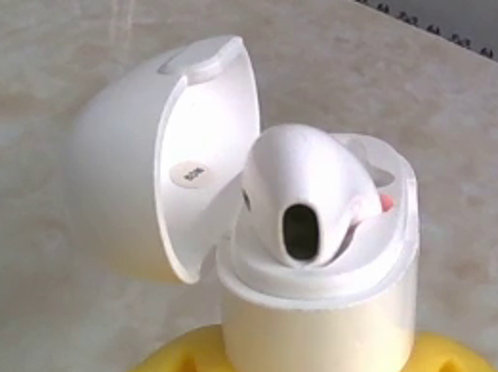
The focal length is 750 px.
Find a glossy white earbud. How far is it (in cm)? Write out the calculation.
Position in the image: (306, 184)
Edges: (256, 236), (347, 148)
Apparent size = √((347 - 256)² + (236 - 148)²) = 127 px
True size ≈ 1.3 cm
Distance from the camera = focal length × true size / apparent size = 750 × 1.3 / 127 = 7.7 cm
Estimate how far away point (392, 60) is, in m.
0.644
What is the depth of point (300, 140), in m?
0.075
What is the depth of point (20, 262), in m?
0.389
